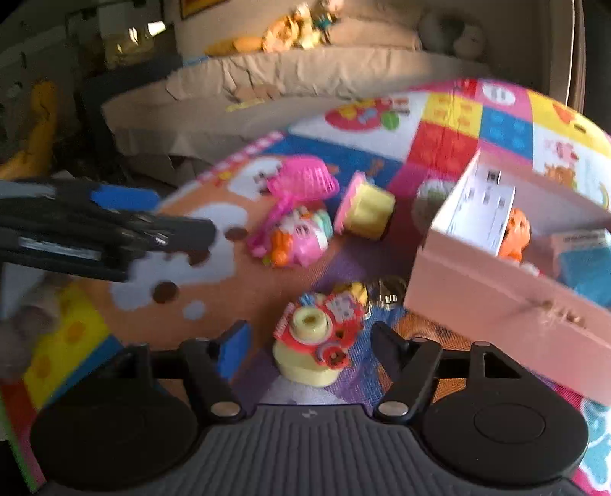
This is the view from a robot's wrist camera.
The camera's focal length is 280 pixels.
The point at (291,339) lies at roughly 15 cm from the camera.
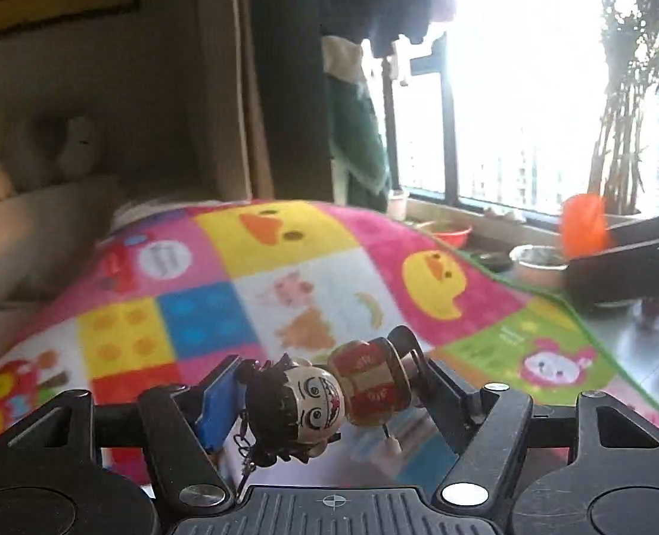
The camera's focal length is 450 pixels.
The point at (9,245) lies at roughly 95 cm from the camera.
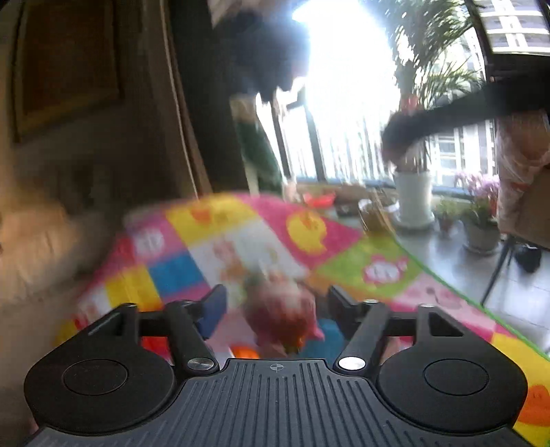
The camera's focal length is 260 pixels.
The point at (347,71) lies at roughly 205 cm from the camera.
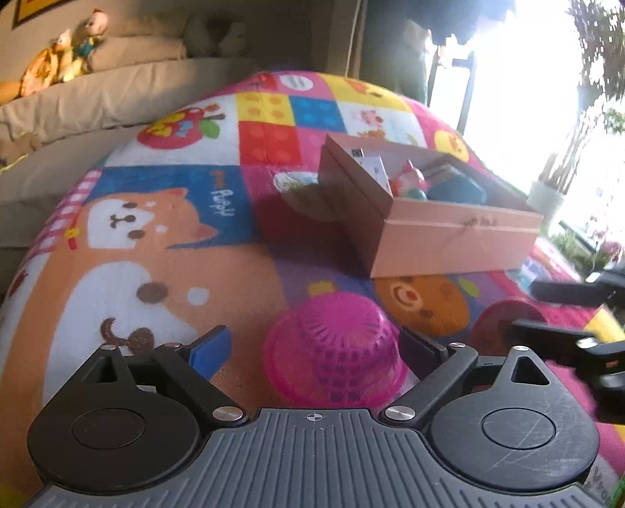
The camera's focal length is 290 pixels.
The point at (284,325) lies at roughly 14 cm from the camera.
